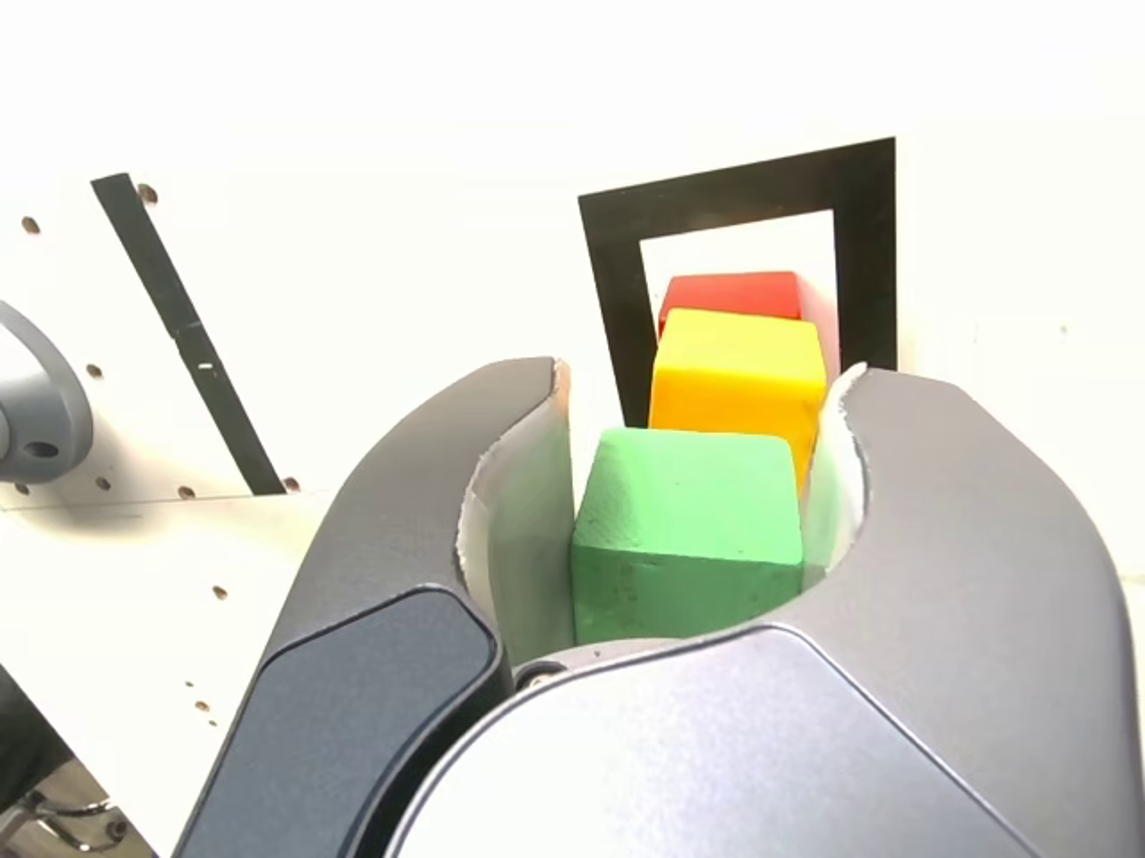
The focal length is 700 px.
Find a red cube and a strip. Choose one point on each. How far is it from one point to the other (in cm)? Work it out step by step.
Red cube: pixel (764, 294), depth: about 21.8 cm
Strip: pixel (117, 195), depth: about 27.3 cm
Offset in the image plane: about 24.5 cm
Depth offset = 27.3 - 21.8 = 5.5 cm
Total distance = sqrt(offset in the image plane^2 + depth offset^2) = sqrt(24.5^2 + 5.5^2) = 25.1 cm
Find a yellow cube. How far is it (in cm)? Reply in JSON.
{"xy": [737, 374], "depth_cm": 16.8}
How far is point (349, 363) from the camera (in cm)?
28.7
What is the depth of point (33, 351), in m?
0.313
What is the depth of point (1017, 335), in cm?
22.2
